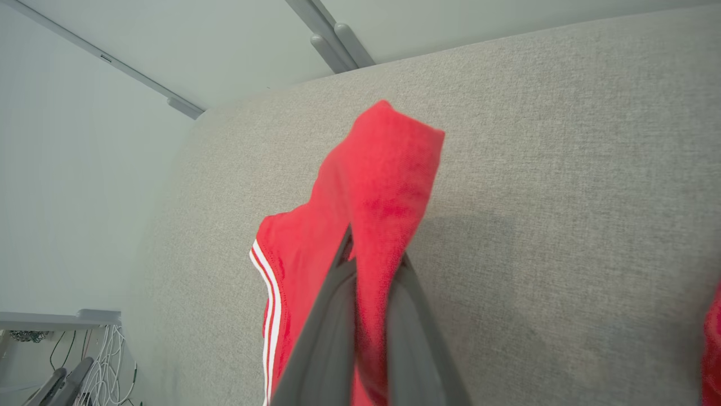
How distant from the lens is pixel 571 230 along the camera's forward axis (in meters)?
0.153

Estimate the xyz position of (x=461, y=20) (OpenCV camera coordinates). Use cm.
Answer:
(18.4, -32.6, 49.7)

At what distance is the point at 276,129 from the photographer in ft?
1.197

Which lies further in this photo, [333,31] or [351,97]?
[333,31]

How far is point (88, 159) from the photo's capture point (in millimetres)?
981

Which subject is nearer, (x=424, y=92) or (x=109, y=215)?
(x=424, y=92)

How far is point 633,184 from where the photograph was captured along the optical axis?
0.145 meters

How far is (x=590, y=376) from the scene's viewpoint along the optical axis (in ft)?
0.423

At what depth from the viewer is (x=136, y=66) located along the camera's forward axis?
3.385 feet

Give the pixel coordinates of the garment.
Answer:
[388, 164]

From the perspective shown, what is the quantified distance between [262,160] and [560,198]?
0.309m

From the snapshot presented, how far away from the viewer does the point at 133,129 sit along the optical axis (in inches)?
42.87

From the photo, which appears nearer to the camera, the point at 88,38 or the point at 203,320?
the point at 203,320

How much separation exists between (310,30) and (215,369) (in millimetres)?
661

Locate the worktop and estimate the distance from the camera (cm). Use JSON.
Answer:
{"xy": [563, 170], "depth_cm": 16.6}

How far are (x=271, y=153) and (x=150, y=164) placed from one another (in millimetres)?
1100

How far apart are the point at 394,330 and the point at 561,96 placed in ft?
0.662

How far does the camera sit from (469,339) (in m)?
0.161

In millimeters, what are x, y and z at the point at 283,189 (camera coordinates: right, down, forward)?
(-83, -13, 304)
